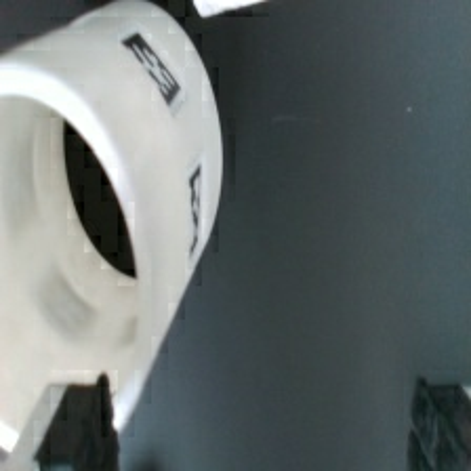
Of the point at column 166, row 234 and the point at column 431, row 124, the point at column 431, row 124 is lower.
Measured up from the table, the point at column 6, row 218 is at 6 centimeters.
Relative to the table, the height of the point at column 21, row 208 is 5 centimeters.
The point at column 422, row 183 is 0 centimeters above the table.
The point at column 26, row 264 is 5 centimeters above the table.
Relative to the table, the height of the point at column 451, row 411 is 12 centimeters.
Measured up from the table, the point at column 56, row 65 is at 9 centimeters.
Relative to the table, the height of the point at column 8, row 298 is 7 centimeters.
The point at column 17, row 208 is 5 centimeters above the table.
